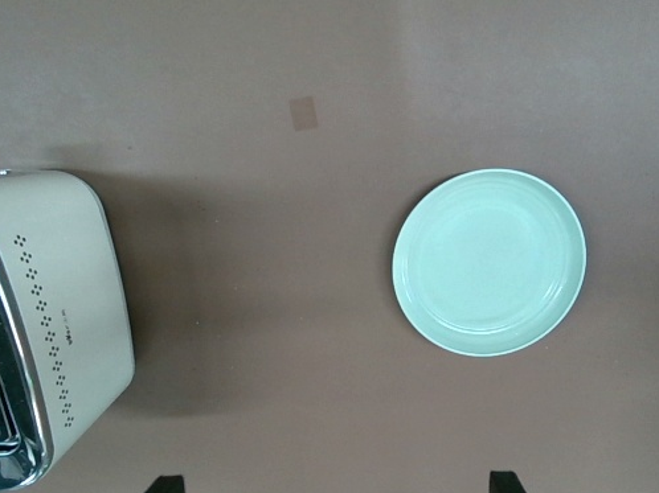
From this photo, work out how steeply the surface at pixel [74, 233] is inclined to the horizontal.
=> 88 degrees
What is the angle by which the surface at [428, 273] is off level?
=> 4 degrees
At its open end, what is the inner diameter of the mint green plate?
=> 18.4 cm
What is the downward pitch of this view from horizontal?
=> 77 degrees
